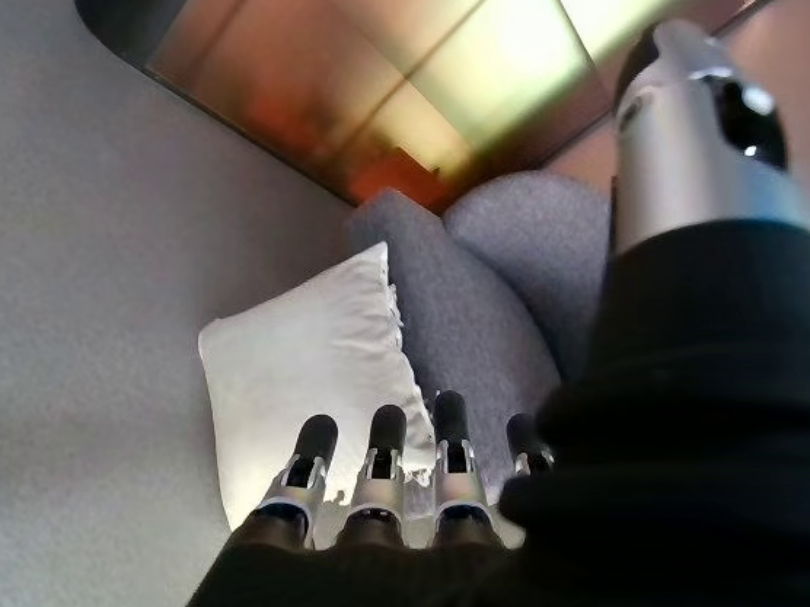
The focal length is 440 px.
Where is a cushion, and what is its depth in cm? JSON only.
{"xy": [315, 350], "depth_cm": 68.6}
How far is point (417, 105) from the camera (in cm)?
139.5
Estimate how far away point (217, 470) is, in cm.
77.4
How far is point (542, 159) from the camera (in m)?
1.684
